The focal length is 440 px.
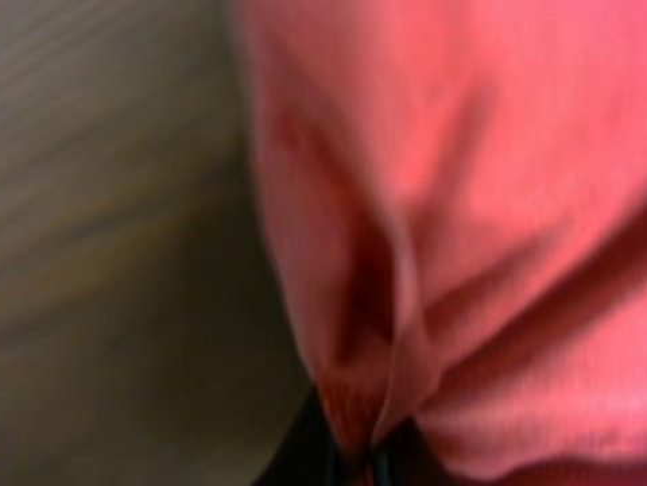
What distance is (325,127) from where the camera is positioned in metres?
0.138

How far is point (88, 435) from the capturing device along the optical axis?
13.8 centimetres

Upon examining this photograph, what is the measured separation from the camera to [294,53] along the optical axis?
0.465 ft

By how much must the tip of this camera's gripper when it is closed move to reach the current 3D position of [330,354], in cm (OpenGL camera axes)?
(-0.4, 0.0, -3.7)

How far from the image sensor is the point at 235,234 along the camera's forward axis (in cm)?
14.1

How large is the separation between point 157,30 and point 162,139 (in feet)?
0.130

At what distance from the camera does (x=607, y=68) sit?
137 mm

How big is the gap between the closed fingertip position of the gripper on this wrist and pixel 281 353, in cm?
4.4

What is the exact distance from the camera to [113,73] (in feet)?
0.504

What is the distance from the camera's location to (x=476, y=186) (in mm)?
136

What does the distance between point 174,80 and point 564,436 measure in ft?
0.552

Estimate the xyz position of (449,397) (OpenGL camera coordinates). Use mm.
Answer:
(37, -45, -126)

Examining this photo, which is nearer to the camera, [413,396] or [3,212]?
[413,396]

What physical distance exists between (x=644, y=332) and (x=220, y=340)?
13.2 centimetres

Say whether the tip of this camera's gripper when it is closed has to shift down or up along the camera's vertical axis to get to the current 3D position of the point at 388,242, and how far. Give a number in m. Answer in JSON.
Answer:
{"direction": "up", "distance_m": 0.034}

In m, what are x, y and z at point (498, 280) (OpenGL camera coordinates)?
(0.054, -0.011, -0.131)

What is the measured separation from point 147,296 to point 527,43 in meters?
0.149

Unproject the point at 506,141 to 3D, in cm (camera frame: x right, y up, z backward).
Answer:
(5.9, 3.3, -13.7)

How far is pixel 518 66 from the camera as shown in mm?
140

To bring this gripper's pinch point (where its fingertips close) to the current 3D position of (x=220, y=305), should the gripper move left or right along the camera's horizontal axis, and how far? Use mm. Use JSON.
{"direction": "left", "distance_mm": 38}

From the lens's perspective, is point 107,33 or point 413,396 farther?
point 107,33

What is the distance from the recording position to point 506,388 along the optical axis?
0.126m

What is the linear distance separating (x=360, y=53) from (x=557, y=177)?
7.5cm
